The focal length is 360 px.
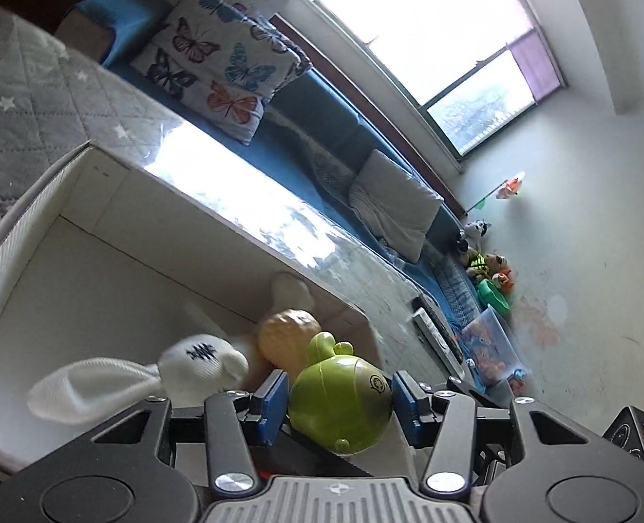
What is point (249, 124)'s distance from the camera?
1.445m

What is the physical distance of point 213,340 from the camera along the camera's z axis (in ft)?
0.664

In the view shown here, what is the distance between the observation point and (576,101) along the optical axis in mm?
2402

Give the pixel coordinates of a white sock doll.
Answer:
(153, 378)

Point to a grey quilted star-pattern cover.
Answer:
[22,110]

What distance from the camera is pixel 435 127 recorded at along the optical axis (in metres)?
2.840

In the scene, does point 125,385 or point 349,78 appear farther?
point 349,78

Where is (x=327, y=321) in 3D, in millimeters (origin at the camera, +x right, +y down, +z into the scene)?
(5, 54, 326)

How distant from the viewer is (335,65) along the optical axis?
6.965 ft

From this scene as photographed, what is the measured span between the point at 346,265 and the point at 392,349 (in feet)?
0.485

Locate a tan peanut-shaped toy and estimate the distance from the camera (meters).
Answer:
(287, 336), 0.234 meters

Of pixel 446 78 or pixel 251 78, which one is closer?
pixel 251 78

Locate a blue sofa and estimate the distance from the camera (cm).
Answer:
[338, 144], 197.3 cm

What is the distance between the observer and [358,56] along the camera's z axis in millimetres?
2330

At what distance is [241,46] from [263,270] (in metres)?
1.417

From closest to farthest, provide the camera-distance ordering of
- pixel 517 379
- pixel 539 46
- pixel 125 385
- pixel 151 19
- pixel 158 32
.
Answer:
pixel 125 385, pixel 151 19, pixel 158 32, pixel 517 379, pixel 539 46

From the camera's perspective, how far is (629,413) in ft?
0.427

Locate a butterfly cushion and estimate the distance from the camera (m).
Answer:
(221, 61), 1.306 m

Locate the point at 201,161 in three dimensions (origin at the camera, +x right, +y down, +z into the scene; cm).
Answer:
(-15.0, -12.6, 42.3)

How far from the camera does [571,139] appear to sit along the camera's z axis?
233.6 centimetres

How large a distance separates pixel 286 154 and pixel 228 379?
5.581ft

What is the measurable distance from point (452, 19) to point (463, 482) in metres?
3.090

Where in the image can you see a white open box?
(22,270)
